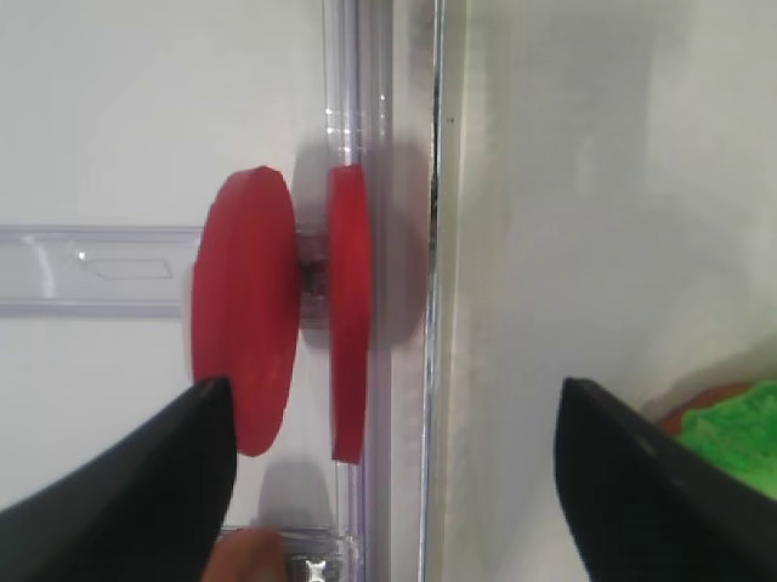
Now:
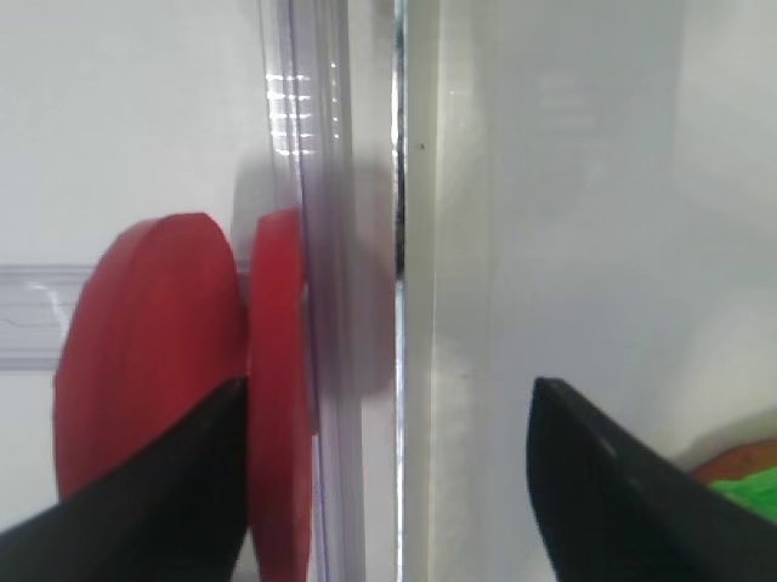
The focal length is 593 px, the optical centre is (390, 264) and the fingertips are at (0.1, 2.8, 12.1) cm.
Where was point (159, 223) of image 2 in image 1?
[255, 172]
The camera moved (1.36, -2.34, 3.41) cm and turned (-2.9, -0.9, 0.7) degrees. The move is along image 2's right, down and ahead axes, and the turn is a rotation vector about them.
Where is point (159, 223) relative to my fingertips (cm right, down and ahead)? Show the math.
Same point in image 1: (255, 172)
Lens distortion: small
With the camera's turn undone = (255, 172) rotated by (2.9, 0.9, -0.7) degrees = (262, 143)
Parallax in x = 262 - 159 = 103 px
Pixels from centre = 262 - 390 = -128 px
Depth = (focal length * move right - pixels from centre * move ahead) / parallax = (593 * 1.36 - (-128) * 3.41) / 103 = (806.48 - (-436.48)) / 103 = 1242.96 / 103 = 12.1 cm
Right of the camera = (x - centre x) * depth / focal length = (159 - 390) * 12.1 / 593 = -4.7 cm
Down from the camera = (y - centre y) * depth / focal length = (223 - 264) * 12.1 / 593 = -0.8 cm
From the fingertips = (right, down, depth) - fingertips = (-4.7, -0.8, 12.1) - (0.1, 2.8, 12.1) = (-4.8, -3.6, 0.0) cm
If I closed now, would that point be between the fingertips? no
